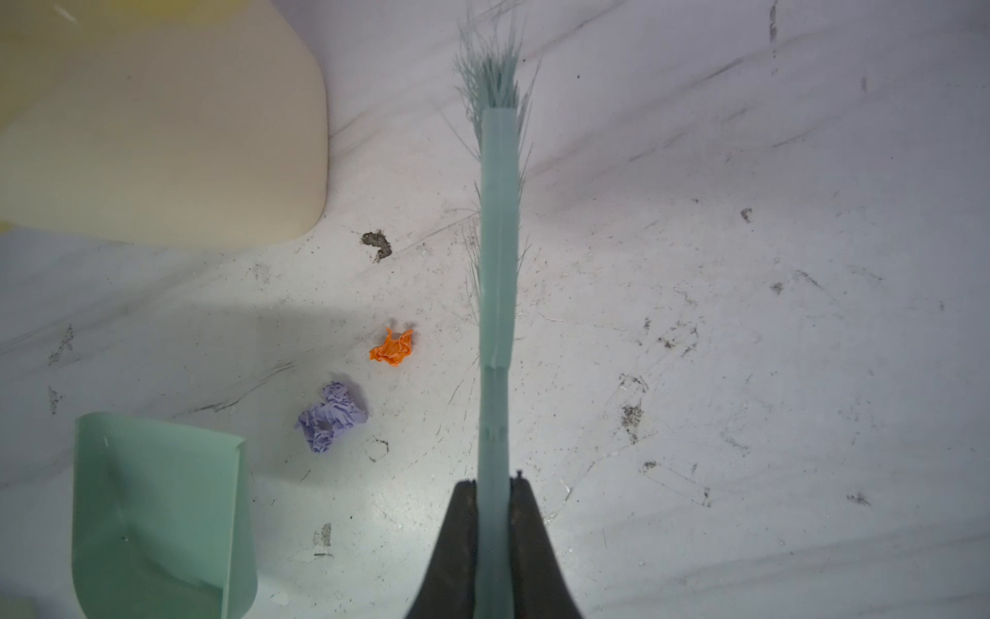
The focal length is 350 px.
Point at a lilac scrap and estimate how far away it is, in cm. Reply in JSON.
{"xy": [331, 418], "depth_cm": 31.0}
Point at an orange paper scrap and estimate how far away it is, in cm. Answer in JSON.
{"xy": [393, 351], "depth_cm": 30.2}
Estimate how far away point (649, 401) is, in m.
0.269
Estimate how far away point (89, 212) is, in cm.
19.7
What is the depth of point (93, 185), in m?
0.178
